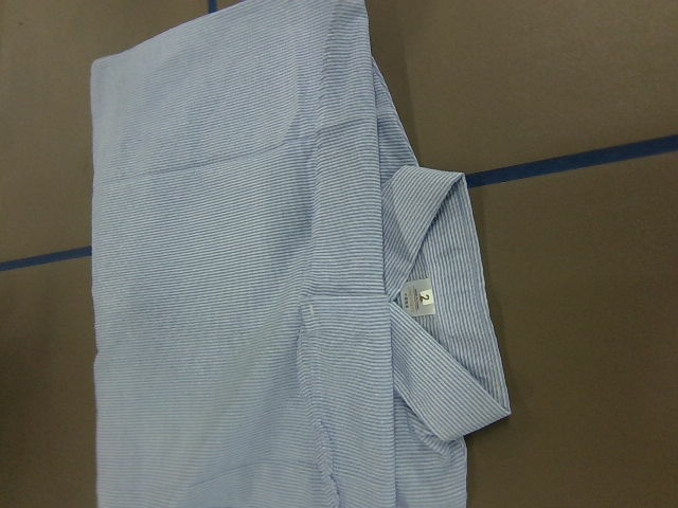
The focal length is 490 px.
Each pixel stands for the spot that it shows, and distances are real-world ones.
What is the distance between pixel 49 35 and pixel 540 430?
632 millimetres

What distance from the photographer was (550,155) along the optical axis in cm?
32.5

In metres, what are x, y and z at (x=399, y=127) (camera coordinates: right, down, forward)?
(0.045, -0.094, 0.368)

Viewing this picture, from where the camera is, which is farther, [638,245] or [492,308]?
[492,308]

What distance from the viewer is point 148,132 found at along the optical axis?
0.474 meters

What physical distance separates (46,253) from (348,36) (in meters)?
0.393

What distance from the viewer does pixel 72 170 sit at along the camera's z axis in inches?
20.40

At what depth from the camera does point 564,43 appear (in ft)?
1.071

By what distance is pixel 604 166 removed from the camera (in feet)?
1.021

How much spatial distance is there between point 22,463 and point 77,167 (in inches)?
12.57

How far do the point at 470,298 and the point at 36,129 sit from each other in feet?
1.672

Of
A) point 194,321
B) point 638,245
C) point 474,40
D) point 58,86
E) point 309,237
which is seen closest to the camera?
point 638,245

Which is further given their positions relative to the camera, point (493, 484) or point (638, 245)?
point (493, 484)

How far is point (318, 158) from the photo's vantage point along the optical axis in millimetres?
389

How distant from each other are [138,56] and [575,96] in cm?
40.5

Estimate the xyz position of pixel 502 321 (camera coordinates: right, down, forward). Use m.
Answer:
(0.109, 0.046, 0.330)

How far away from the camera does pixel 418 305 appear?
1.164 ft

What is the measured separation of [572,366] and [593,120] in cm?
15.9

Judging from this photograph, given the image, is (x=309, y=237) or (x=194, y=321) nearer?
(x=309, y=237)

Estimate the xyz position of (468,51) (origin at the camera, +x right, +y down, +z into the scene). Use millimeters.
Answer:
(93, -145, 353)

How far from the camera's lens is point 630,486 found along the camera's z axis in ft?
0.961

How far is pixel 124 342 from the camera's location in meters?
0.462

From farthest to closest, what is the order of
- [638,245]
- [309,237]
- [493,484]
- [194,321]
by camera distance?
[194,321] → [309,237] → [493,484] → [638,245]
